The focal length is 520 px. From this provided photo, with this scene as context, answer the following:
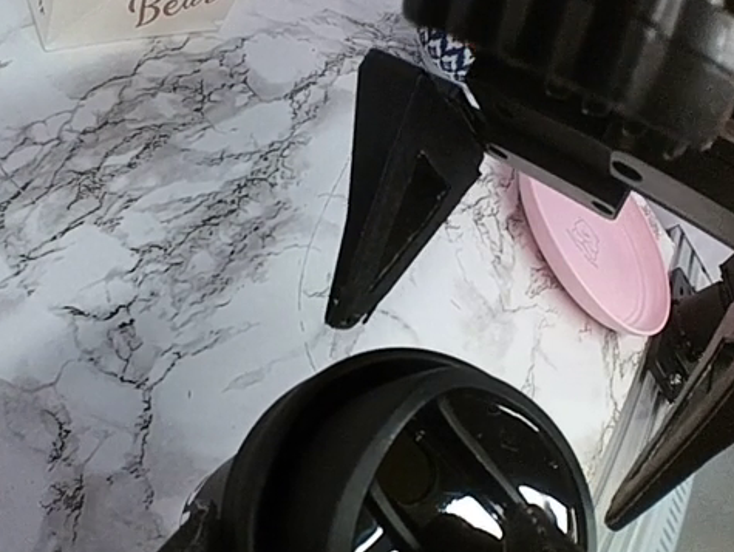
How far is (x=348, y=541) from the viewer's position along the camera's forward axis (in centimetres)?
7.7

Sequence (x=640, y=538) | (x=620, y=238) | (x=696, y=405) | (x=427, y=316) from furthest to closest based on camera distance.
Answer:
(x=620, y=238) > (x=640, y=538) > (x=427, y=316) > (x=696, y=405)

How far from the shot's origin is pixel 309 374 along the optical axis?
8.95 inches

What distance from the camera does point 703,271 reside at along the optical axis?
62.4cm

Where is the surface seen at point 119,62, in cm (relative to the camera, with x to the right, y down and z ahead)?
(-13.1, -11.2, 24.0)

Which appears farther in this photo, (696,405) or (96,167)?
(96,167)

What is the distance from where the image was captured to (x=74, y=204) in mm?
197

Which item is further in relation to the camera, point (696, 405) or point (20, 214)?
point (20, 214)

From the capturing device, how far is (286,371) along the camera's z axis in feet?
0.73

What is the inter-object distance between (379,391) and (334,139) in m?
0.23

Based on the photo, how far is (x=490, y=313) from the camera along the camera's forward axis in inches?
12.33

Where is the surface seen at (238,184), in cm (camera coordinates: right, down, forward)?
(-6.3, -4.5, 25.0)

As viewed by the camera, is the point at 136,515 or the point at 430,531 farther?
the point at 136,515

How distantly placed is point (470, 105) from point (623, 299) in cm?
32.7

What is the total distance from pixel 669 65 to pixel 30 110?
0.828 feet

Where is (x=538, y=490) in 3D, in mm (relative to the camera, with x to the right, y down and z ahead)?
(39, 48, 107)

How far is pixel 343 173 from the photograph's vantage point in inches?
11.59

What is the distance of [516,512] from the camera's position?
0.297ft

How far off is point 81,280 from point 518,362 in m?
0.24

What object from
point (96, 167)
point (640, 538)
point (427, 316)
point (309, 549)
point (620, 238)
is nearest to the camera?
point (309, 549)

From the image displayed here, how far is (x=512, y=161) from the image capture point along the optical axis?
0.17m

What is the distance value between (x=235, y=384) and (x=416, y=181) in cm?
11.0

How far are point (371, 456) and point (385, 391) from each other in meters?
0.02
